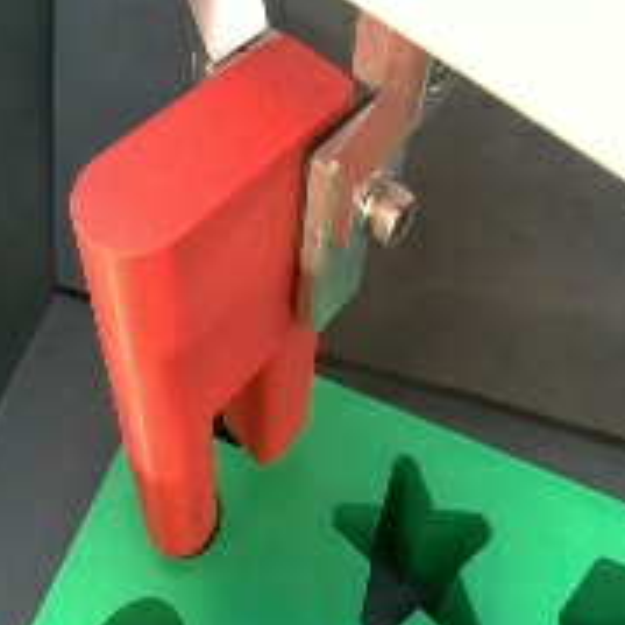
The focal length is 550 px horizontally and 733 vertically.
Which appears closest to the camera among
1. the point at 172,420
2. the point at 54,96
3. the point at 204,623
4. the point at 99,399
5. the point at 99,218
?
the point at 99,218

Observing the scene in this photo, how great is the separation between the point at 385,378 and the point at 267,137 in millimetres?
189

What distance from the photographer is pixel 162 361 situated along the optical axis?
0.376 ft

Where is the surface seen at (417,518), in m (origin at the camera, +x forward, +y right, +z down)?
(0.214, 0.040, 0.060)

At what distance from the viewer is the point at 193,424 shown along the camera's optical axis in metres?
0.13

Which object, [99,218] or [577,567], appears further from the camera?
[577,567]

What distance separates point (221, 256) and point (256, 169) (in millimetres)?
15

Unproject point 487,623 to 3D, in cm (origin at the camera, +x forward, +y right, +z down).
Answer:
(18.0, 5.7, 7.6)

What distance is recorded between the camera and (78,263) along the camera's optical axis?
300 millimetres

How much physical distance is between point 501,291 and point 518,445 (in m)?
0.06

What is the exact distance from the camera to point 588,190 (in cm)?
27.6

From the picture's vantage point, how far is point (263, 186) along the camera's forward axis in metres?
0.12

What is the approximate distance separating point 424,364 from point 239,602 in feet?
0.48

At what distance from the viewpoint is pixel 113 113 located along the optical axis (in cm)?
29.4

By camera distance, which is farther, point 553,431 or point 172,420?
point 553,431

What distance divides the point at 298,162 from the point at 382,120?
1.9 cm

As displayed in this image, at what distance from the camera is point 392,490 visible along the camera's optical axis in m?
0.23

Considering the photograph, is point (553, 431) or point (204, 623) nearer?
point (204, 623)

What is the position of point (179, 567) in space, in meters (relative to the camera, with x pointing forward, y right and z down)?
(0.178, -0.045, 0.065)

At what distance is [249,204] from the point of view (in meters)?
0.11

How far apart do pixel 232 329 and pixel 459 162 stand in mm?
186

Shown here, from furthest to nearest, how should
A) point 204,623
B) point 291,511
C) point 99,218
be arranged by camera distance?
point 291,511, point 204,623, point 99,218

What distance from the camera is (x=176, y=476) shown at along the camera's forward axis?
0.464 ft
